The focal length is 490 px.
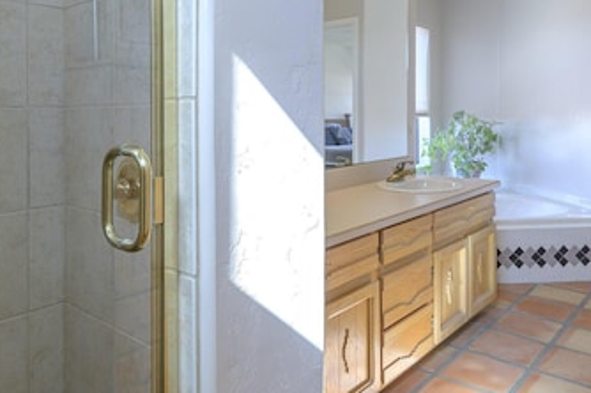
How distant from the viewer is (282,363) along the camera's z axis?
1.06 m

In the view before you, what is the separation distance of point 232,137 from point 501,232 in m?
3.07

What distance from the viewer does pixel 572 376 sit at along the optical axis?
2.34 metres

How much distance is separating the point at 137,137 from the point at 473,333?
2.36 m

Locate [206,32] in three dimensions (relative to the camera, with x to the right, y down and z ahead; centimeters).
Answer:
(-16, -30, 86)

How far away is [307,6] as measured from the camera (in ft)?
3.30

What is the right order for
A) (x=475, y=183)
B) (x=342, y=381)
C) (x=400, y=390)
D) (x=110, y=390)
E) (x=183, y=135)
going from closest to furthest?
(x=183, y=135), (x=110, y=390), (x=342, y=381), (x=400, y=390), (x=475, y=183)

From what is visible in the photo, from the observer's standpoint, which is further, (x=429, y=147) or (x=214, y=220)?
(x=429, y=147)

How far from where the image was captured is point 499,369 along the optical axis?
2.41m

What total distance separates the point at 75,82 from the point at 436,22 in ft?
15.6

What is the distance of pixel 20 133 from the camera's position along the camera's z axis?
1.36 metres

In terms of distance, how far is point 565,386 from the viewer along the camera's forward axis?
7.38 feet

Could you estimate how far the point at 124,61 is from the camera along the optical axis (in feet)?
3.39

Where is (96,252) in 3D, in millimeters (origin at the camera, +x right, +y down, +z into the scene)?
(-478, 126, 1220)

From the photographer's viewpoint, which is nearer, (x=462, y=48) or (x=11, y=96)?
(x=11, y=96)

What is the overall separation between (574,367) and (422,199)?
1047 mm

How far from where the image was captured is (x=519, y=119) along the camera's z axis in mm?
4713

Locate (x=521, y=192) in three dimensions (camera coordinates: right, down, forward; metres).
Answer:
(2.17, -0.07, 4.76)

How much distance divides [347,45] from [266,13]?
5.71ft

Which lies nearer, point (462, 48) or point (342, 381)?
point (342, 381)

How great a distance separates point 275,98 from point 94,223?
56 cm

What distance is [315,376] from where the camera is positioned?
1.15 meters

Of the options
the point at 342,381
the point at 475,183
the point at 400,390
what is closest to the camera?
the point at 342,381
